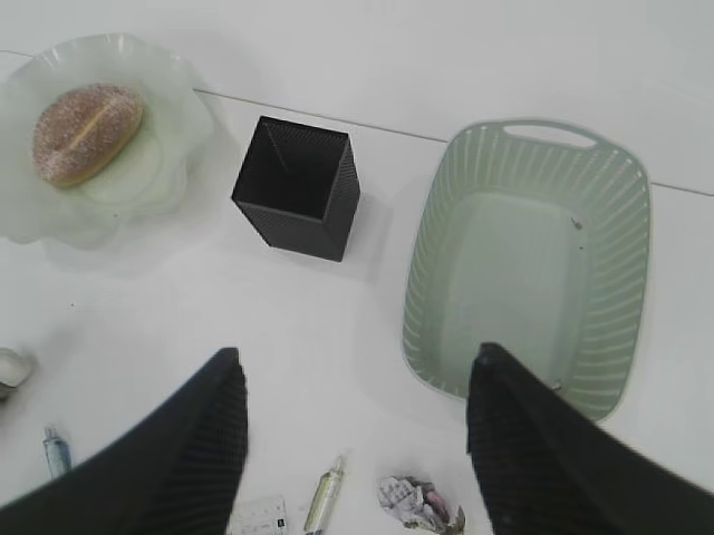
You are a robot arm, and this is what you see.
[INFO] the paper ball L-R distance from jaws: Right 5 cm.
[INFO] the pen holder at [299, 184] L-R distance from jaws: Left 4 cm.
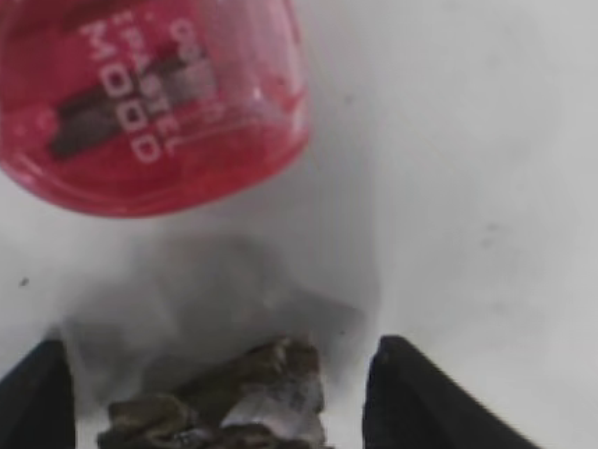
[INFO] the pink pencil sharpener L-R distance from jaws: Left 1 cm.
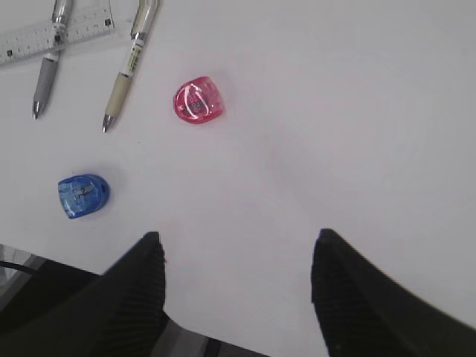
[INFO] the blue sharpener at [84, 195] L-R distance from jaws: Left 13 cm.
